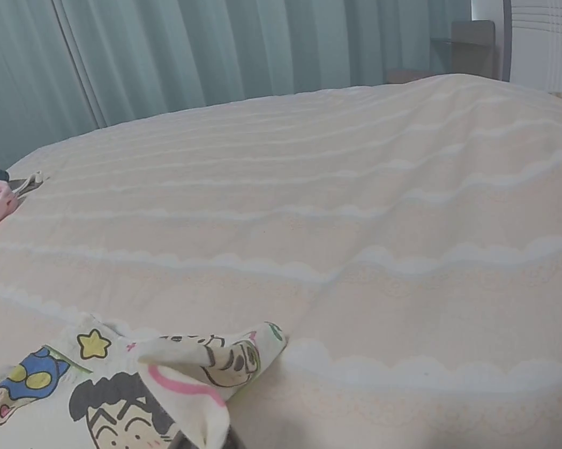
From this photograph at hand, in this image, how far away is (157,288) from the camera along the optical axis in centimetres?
19.2

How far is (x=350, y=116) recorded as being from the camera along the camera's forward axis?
47.8 centimetres

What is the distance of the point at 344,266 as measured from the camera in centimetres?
18.9

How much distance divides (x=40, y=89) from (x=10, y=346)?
1.771m

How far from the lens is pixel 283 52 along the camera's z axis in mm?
1068

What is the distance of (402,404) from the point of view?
0.107 m

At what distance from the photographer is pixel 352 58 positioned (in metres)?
1.097

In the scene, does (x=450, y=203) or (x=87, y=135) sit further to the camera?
(x=87, y=135)

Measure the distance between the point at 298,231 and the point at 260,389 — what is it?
0.449ft

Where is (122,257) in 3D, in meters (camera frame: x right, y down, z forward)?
(-0.145, 0.027, 0.229)

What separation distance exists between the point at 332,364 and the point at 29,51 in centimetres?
194.7

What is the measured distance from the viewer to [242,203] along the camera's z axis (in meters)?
0.292

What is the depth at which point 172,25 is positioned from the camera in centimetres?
102.0

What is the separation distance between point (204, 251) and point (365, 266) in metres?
0.126

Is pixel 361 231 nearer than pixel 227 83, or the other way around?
pixel 361 231

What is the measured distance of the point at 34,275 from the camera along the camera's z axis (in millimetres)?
217

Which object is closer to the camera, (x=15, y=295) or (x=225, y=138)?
(x=15, y=295)

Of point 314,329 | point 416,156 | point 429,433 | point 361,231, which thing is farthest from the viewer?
point 416,156

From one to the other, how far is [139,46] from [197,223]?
4.137 feet

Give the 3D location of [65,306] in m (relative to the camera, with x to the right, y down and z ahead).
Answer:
(-0.178, 0.064, 0.178)

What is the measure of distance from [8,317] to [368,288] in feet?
0.998

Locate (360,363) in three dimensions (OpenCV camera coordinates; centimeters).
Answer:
(4.2, 6.5, 12.8)

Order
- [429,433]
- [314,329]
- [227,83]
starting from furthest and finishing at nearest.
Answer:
[227,83]
[314,329]
[429,433]
